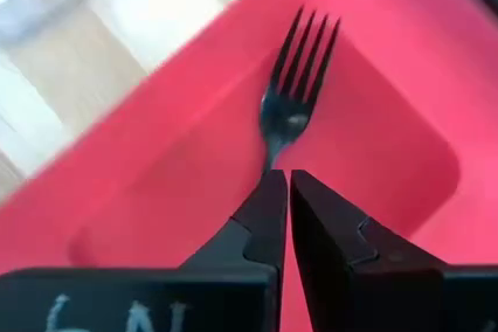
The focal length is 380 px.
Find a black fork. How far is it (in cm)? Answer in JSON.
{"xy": [288, 105], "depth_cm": 18.2}
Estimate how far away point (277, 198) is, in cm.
8.5
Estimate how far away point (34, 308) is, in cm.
3.4
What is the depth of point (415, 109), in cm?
18.9
